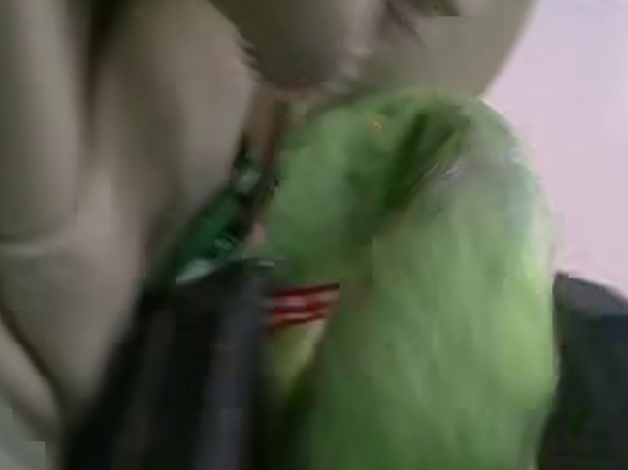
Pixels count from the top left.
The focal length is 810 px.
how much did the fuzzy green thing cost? i can't tell its price from the photo.
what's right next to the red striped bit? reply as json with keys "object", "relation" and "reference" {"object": "fuzzy green thing", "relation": "next to", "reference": "red striped bit"}
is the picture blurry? yes, it's quite blurry
Say the depth of the green plush keychain at (x=408, y=368). Round it. Reply in plain English. The depth is 6 cm.
